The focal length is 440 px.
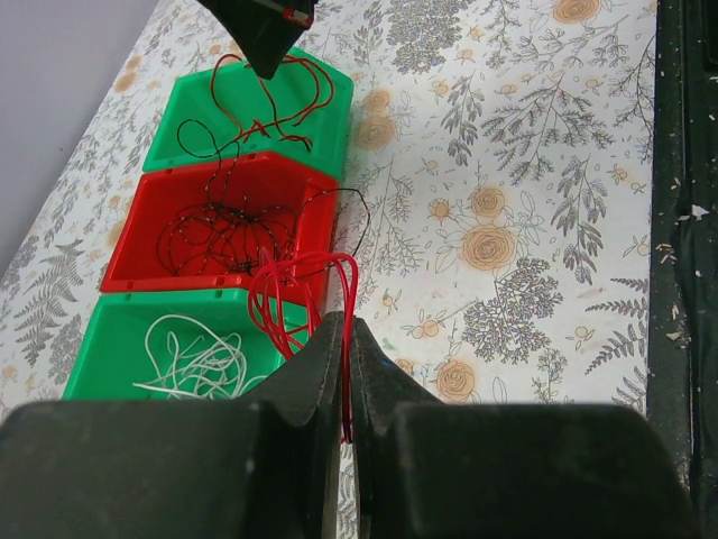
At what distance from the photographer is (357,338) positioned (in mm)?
116

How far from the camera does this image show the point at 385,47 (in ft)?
1.571

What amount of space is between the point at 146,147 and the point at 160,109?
0.064m

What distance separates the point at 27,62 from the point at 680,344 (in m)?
0.772

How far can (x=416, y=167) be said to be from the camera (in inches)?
15.61

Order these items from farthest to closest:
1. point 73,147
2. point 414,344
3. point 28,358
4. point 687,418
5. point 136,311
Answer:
point 73,147 → point 28,358 → point 136,311 → point 414,344 → point 687,418

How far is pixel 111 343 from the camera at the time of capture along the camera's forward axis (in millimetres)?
355

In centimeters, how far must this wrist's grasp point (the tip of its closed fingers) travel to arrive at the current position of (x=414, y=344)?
19.1

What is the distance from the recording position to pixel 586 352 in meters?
0.286

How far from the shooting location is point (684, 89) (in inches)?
13.36

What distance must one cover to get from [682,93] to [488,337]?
0.247m

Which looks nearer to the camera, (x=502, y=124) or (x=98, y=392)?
(x=98, y=392)

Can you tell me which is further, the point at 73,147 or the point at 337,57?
the point at 73,147

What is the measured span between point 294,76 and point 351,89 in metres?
0.057

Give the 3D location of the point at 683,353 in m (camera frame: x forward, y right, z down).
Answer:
(0.271, 0.208, 0.049)

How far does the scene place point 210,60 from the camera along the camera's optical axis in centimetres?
59.7

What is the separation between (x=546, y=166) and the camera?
35.1 cm

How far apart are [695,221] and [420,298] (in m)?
0.196

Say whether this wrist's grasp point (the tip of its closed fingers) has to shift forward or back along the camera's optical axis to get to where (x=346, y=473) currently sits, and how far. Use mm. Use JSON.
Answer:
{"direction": "back", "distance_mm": 41}

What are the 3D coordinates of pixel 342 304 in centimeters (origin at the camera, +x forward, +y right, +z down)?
(36.6, -0.6, 2.6)

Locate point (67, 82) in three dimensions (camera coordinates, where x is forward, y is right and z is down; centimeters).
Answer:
(62.1, -40.4, -27.3)

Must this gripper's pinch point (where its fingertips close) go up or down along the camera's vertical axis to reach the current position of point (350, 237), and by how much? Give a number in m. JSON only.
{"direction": "up", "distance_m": 0.050}

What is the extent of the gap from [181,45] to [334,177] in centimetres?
43.3

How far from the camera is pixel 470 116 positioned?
0.399 meters

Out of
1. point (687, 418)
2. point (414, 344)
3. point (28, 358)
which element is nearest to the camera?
point (687, 418)

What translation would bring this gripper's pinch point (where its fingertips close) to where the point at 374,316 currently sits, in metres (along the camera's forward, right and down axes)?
(0.202, 0.020, 0.016)
